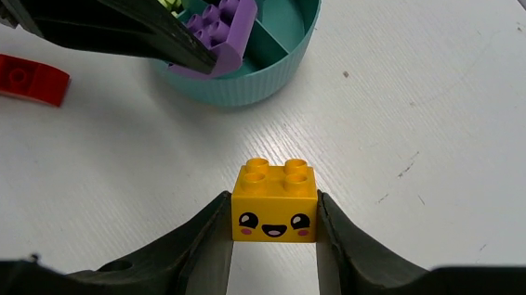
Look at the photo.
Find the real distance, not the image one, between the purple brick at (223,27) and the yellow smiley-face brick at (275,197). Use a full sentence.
Going straight from the purple brick at (223,27) to the yellow smiley-face brick at (275,197) covers 3.7 inches.
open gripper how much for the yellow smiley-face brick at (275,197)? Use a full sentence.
The width across the yellow smiley-face brick at (275,197) works out to 1.2 inches.
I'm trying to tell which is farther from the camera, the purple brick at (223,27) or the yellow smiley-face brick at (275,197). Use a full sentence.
Depth comparison of the purple brick at (223,27) and the yellow smiley-face brick at (275,197): the farther is the purple brick.
